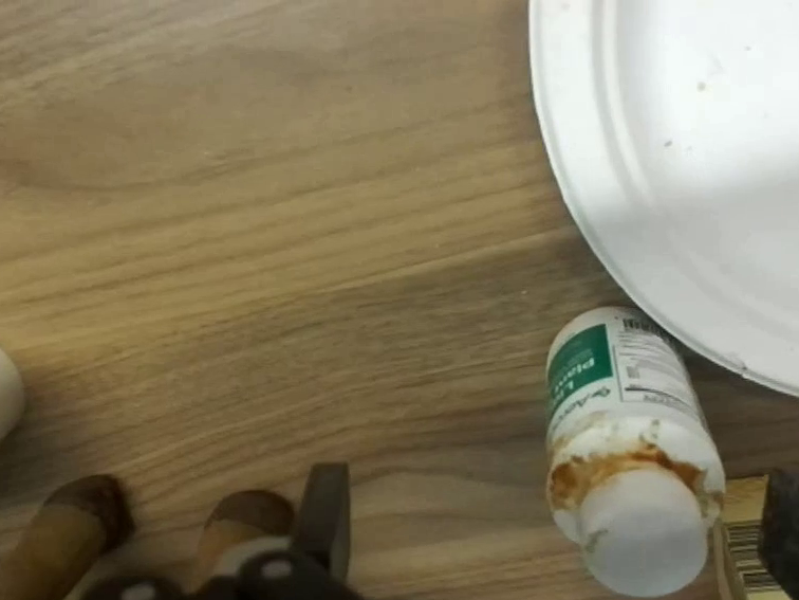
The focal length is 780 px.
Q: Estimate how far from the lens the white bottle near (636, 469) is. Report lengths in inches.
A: around 6.8 in
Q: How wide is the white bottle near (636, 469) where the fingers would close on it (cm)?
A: around 3.8 cm
